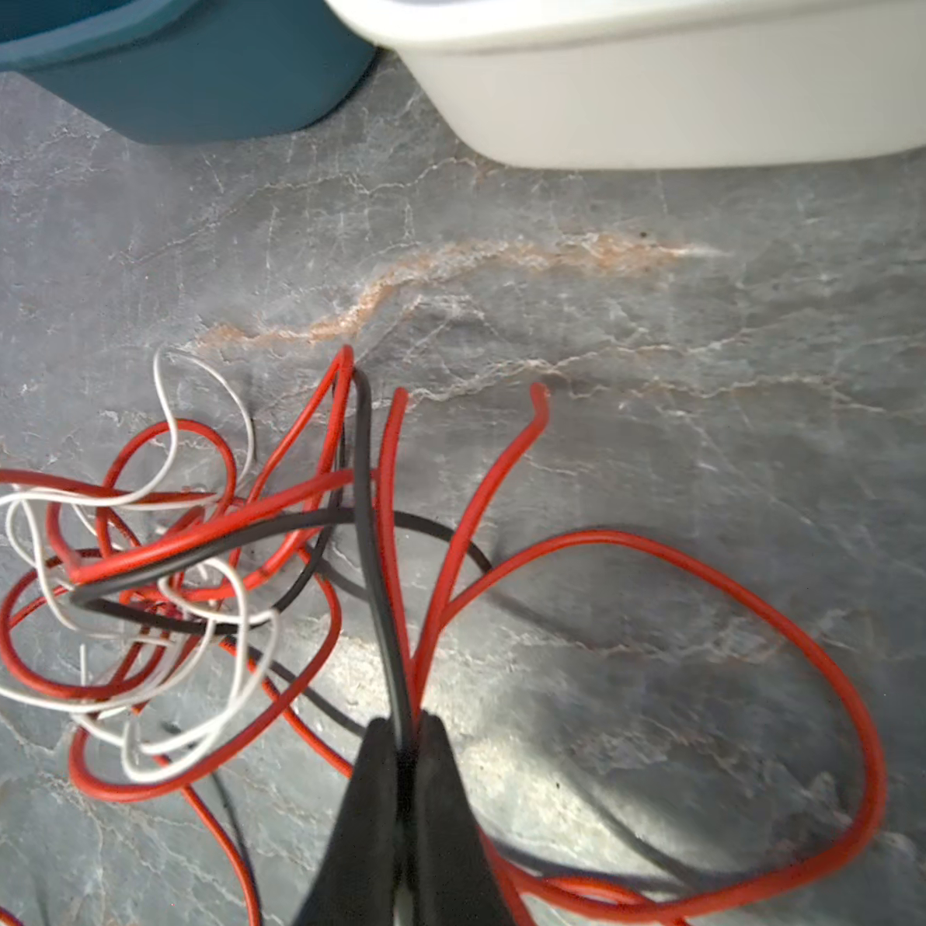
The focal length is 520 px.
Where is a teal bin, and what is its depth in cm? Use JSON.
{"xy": [177, 69], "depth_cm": 15.2}
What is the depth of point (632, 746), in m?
0.124
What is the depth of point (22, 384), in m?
0.258
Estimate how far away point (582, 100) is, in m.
0.104
